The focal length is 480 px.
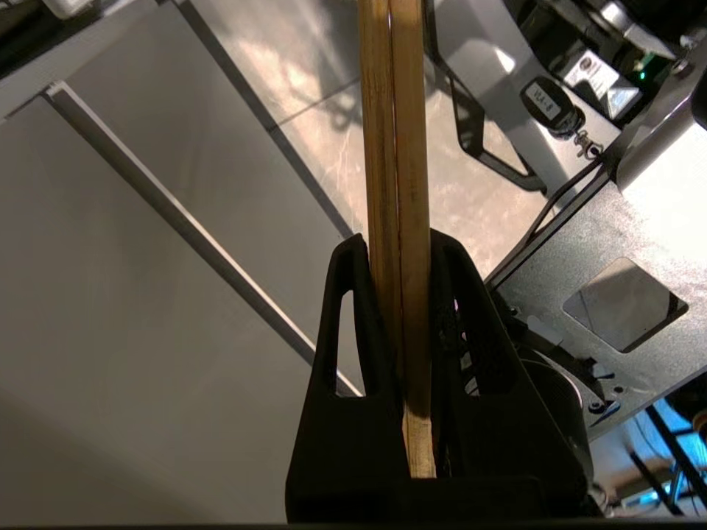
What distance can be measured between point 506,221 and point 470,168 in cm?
16.1

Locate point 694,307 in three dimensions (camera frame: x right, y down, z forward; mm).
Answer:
(219, 27, 302)

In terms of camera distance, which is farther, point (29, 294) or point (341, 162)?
point (341, 162)

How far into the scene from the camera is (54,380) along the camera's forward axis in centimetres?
27.1

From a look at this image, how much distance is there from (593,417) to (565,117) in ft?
0.761

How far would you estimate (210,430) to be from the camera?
36.2 centimetres

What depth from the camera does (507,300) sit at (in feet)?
1.121

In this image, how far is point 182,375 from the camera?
361mm

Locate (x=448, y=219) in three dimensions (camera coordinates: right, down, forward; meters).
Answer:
(0.201, -0.097, 1.029)

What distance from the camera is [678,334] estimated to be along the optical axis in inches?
12.41

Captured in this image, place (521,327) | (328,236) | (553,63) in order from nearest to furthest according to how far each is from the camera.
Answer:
(521,327), (553,63), (328,236)

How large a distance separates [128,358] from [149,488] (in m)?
0.084

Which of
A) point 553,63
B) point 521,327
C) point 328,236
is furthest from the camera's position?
point 328,236

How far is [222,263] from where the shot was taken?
48.5cm

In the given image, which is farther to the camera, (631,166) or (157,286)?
(157,286)

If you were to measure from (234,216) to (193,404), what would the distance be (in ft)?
0.810

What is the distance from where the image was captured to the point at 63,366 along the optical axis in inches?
11.03

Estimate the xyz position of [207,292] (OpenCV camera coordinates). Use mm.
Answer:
(-135, 25, 440)

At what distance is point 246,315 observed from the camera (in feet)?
1.578

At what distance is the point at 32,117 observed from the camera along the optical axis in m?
0.354

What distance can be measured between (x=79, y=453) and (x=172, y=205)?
0.799ft

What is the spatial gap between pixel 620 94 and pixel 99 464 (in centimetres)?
68.9
